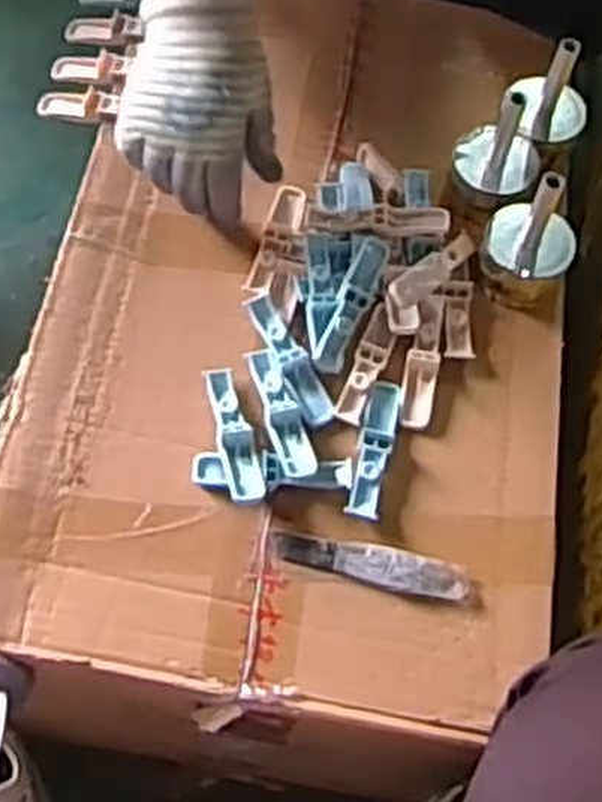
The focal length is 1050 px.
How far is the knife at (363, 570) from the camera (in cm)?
63.1
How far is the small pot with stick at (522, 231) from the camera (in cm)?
69.0
